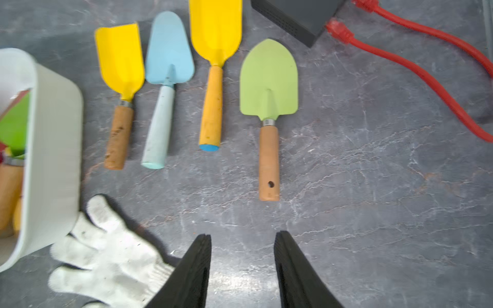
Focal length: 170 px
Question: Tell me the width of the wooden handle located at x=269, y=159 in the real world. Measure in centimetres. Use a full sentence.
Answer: To fit around the wooden handle located at x=269, y=159, the fingers should spread 2.2cm.

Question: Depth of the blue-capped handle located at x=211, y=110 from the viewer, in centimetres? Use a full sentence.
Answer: The blue-capped handle located at x=211, y=110 lies at roughly 21.1cm from the camera.

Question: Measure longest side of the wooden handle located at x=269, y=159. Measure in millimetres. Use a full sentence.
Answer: The longest measurement of the wooden handle located at x=269, y=159 is around 81mm.

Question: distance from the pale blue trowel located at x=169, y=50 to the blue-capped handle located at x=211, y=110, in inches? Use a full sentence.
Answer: The pale blue trowel located at x=169, y=50 and the blue-capped handle located at x=211, y=110 sit about 4.4in from each other.

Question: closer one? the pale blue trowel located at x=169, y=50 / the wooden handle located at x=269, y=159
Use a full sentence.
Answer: Looking at the pale blue trowel located at x=169, y=50 and the wooden handle located at x=269, y=159, the camera sits closer to the wooden handle.

